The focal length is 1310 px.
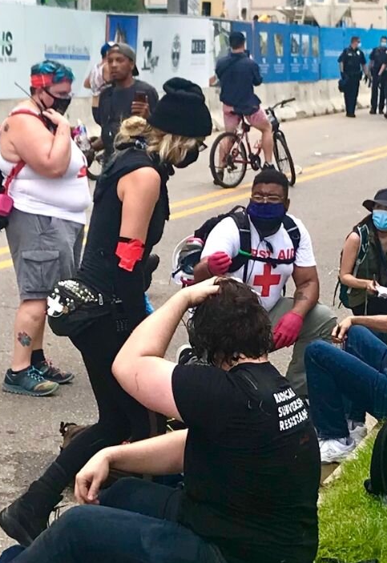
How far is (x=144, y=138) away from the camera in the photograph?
5263 mm

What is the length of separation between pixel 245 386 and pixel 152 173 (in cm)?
163

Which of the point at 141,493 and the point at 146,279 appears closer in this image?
the point at 141,493

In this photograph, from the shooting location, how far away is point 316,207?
14.4 meters

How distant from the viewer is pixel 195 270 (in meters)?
6.06

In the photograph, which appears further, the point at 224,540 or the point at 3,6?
the point at 3,6

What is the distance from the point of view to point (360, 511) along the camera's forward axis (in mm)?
4861

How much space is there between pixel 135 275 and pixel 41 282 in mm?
1809

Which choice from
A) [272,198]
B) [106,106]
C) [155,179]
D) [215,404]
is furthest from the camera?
[106,106]

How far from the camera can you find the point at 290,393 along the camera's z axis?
3850 mm

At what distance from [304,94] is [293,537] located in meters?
25.1

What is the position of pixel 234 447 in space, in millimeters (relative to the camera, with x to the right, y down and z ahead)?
(117, 475, 3746)

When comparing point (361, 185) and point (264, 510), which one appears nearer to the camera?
point (264, 510)

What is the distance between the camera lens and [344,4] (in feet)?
187

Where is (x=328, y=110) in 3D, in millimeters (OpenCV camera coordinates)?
(3059, -3874, 29395)

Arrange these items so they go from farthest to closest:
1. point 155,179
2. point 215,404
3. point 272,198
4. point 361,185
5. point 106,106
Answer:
point 361,185 > point 106,106 > point 272,198 > point 155,179 > point 215,404

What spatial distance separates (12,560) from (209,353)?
0.86m

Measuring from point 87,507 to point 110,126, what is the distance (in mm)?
6729

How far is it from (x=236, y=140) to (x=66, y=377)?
349 inches

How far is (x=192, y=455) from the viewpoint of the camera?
385 cm

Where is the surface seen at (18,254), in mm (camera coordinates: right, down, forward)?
(-930, -145, 6967)

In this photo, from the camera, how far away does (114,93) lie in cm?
1024

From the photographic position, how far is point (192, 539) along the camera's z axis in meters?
3.84
